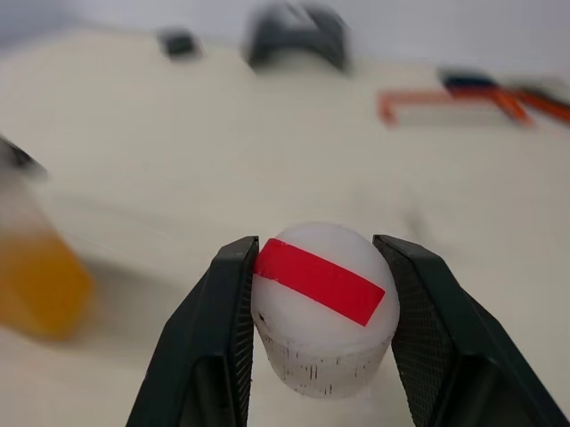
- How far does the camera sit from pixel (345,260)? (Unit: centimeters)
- Roughly 7.7 cm.
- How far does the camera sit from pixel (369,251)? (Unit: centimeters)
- Roughly 8.2 cm.
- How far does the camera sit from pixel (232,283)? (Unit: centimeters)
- Roughly 7.4 cm.
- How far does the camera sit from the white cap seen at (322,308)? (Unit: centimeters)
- Roughly 7.1 cm.
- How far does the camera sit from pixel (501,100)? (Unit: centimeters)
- Roughly 45.3 cm.
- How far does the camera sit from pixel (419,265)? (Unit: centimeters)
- Roughly 7.7 cm.
